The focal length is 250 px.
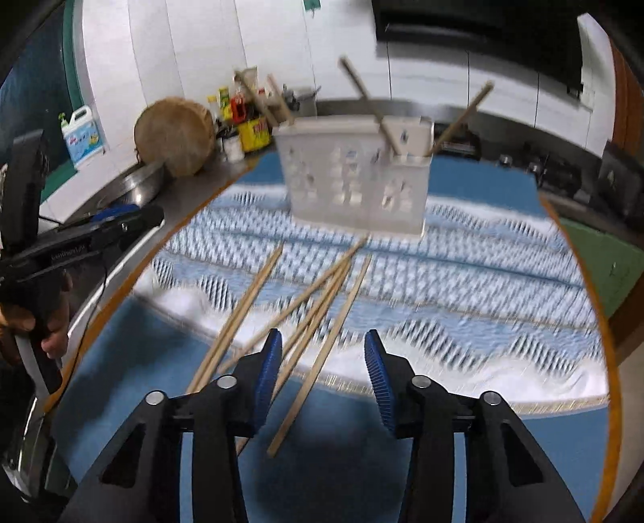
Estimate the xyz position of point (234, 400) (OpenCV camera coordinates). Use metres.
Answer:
(-0.028, 0.040, 0.068)

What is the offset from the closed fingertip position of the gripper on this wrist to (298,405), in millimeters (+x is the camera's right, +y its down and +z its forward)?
(-20, 72, 55)

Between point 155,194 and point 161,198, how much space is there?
0.126ft

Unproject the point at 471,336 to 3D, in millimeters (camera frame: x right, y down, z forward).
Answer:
(146, 61, 203)

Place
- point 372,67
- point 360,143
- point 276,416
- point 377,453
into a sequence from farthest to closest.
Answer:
point 372,67, point 360,143, point 276,416, point 377,453

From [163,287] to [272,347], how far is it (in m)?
0.297

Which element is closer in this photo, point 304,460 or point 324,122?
point 304,460

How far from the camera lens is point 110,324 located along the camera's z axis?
0.270 meters

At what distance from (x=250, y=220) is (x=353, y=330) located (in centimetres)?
25.2

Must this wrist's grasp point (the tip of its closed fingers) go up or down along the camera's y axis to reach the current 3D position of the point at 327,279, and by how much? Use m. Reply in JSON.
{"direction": "up", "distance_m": 0.030}

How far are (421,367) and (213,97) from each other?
96.9 centimetres

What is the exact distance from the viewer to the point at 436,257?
27.7 cm

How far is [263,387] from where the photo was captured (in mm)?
78

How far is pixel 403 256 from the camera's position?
29.0 cm

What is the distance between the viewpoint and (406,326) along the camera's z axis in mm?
225

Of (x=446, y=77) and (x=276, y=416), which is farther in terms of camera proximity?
(x=446, y=77)

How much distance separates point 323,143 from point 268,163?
0.368 m

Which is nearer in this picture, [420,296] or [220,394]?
[220,394]

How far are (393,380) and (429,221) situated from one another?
304mm

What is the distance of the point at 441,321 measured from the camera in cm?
22.1

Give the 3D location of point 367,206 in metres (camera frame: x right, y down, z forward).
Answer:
(0.057, -0.082, 0.294)

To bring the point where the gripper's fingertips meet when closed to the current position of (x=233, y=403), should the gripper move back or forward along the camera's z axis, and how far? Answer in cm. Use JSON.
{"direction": "back", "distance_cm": 6.2}

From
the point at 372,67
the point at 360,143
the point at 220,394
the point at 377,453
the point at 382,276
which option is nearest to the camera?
the point at 220,394

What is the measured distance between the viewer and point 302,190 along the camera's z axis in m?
0.319

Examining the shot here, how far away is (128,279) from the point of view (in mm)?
355

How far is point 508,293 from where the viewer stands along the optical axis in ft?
0.738

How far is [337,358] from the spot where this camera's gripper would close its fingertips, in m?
0.094
